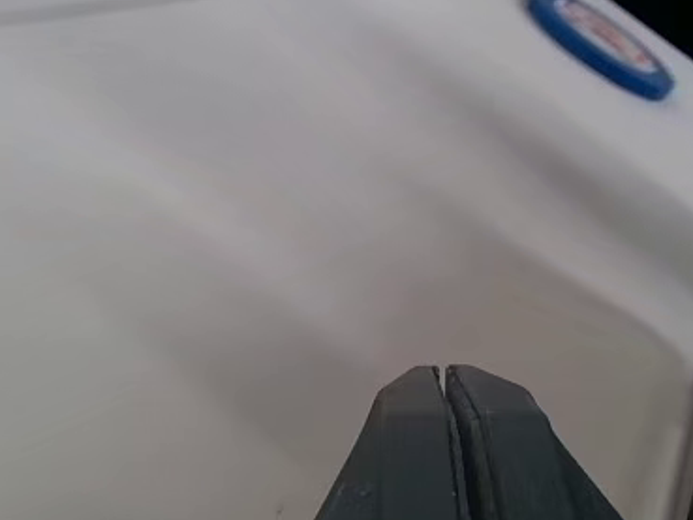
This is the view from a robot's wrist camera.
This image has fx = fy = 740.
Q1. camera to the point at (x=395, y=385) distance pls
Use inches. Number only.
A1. 3.3

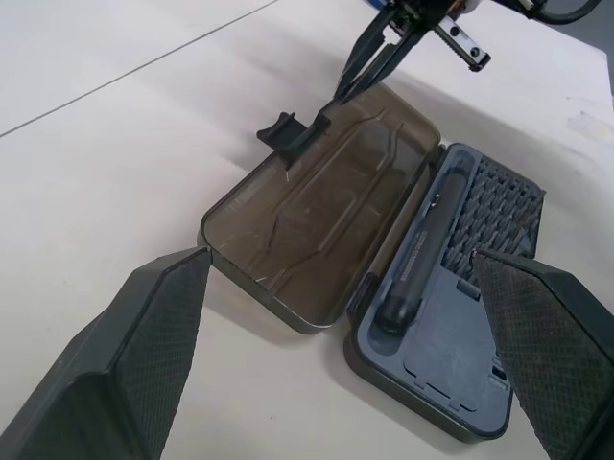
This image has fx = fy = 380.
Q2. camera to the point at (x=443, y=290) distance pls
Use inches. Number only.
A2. 8.5

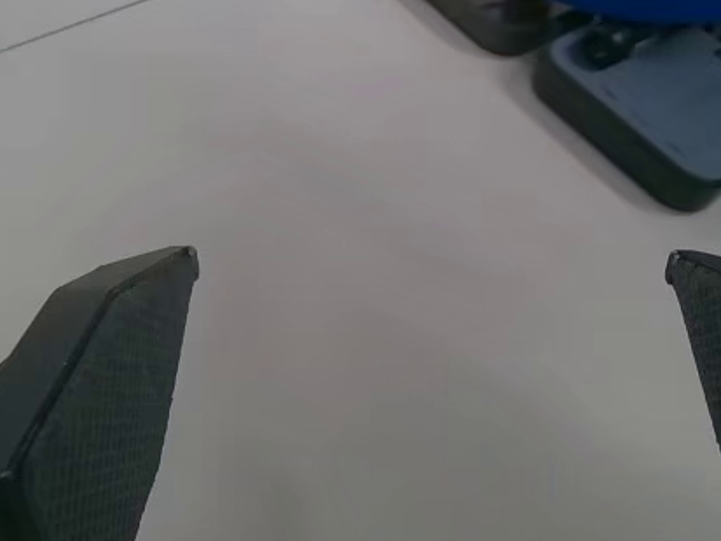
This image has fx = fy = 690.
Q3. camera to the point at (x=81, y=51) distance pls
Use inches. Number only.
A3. 8.9

